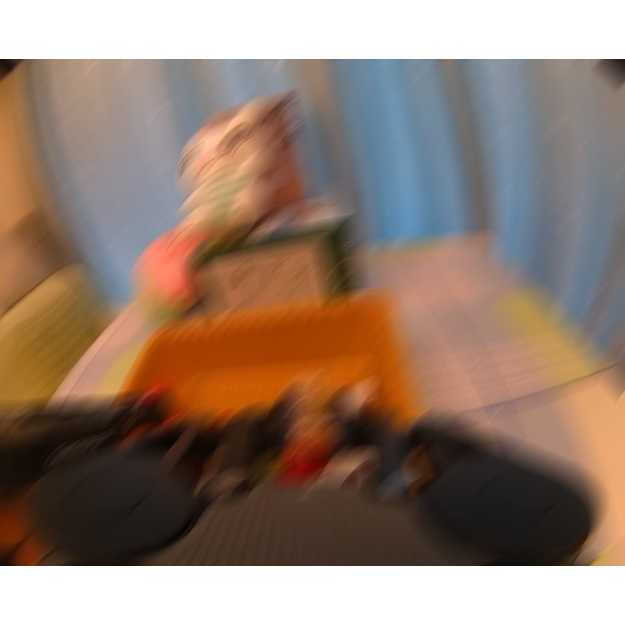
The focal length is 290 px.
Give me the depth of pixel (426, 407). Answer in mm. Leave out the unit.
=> 252
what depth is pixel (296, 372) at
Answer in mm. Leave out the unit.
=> 315
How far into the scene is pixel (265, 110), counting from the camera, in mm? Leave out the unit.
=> 341
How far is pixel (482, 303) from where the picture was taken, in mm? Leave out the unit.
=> 348
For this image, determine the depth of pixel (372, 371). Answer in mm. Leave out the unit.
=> 277
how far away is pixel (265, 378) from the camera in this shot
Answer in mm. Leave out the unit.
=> 318
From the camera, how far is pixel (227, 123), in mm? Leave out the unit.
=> 317
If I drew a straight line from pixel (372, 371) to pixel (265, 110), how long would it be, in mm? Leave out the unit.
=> 392
